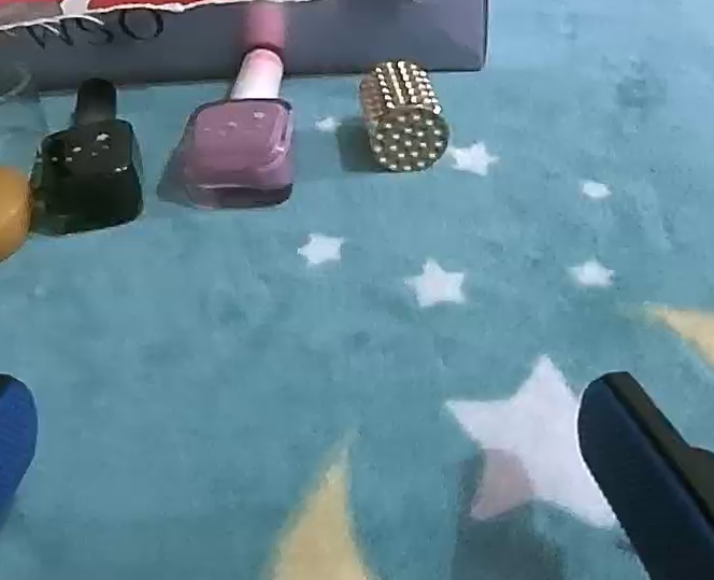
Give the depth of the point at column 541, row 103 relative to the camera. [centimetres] About 23.5 centimetres
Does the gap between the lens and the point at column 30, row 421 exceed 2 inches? Yes
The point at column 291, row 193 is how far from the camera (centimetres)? About 20.5 centimetres
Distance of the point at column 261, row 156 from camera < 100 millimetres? No
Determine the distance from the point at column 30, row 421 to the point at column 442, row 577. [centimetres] About 8.3 centimetres
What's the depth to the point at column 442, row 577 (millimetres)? About 121 millimetres
